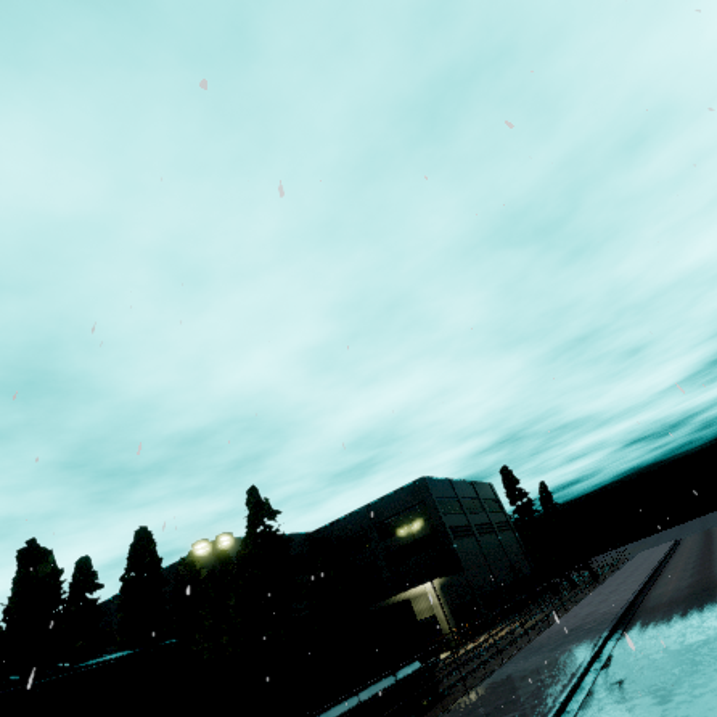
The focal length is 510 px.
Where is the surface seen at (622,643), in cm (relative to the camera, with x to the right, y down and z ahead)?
(1065, 1156, 2284)

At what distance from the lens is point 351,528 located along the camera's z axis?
2429 inches

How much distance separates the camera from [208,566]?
50.6 m

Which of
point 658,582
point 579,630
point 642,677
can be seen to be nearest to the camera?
point 642,677

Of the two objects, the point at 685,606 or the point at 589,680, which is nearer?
the point at 589,680

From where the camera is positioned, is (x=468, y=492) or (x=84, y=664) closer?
(x=84, y=664)

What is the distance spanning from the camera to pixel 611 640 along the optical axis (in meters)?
24.0

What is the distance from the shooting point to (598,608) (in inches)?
1363

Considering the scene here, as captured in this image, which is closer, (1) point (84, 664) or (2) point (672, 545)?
(1) point (84, 664)

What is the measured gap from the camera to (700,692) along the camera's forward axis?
45.1ft

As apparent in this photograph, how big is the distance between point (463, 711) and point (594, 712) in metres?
6.37

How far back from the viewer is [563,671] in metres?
20.4

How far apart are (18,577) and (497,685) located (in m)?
34.5

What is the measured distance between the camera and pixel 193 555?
4796 centimetres

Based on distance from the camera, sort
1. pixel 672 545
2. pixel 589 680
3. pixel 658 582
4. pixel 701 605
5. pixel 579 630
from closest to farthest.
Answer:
pixel 589 680 < pixel 701 605 < pixel 579 630 < pixel 658 582 < pixel 672 545

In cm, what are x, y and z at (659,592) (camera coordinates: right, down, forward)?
(1795, 1395, 3365)

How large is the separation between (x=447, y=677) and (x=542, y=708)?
14554 mm

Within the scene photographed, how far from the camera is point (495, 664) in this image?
92.8 ft

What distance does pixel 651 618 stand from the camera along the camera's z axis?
2612 cm

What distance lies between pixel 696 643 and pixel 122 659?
58.3 ft

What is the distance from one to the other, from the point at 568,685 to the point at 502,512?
61.3m

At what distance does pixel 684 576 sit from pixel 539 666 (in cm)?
1947

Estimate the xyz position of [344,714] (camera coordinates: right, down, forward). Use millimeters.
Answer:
(-611, 12127, 18584)
